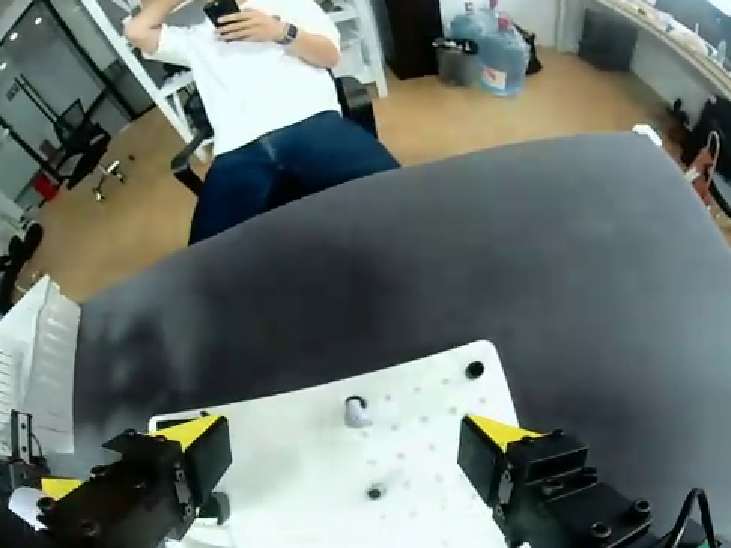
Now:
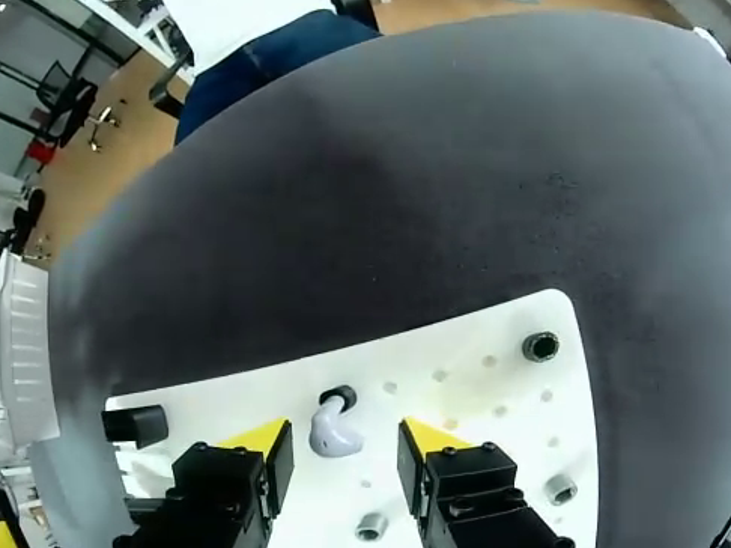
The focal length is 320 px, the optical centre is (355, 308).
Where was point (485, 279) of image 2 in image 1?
[443, 336]
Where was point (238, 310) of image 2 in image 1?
[284, 353]
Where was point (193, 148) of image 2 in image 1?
[244, 234]
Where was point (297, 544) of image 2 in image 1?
[316, 518]
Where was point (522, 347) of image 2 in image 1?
[465, 372]
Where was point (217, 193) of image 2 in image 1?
[267, 272]
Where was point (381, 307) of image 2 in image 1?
[381, 353]
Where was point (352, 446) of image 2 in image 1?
[369, 419]
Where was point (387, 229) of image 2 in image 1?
[385, 307]
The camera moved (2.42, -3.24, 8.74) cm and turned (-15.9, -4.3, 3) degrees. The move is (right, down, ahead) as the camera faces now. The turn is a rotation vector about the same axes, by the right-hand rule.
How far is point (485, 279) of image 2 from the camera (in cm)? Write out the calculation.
Match in image 1: (443, 336)
Lens distortion: too large to triangulate
Estimated depth ≈ 12.4 cm
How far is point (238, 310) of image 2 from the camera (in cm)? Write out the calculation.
Match in image 1: (284, 353)
Lens distortion: small
Corrected for the turn = (284, 353) rotated by (15.9, 4.3, -3) degrees = (309, 267)
Parallax in x = 309 - 238 = 71 px
Pixels from centre = 309 - 355 = -46 px
Depth = (focal length × move right - pixels from centre × move ahead) / parallax = (320 × 2.42 - (-46) × 8.74) / 71 = (774.4 - (-402.04)) / 71 = 1176.44 / 71 = 16.6 cm
